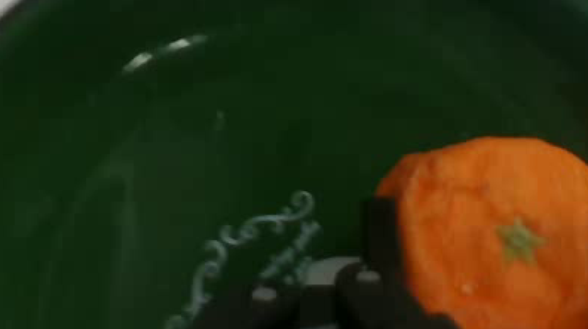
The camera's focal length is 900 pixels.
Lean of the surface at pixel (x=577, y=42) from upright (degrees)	40
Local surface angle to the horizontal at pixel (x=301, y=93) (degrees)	8
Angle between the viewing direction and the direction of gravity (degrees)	16
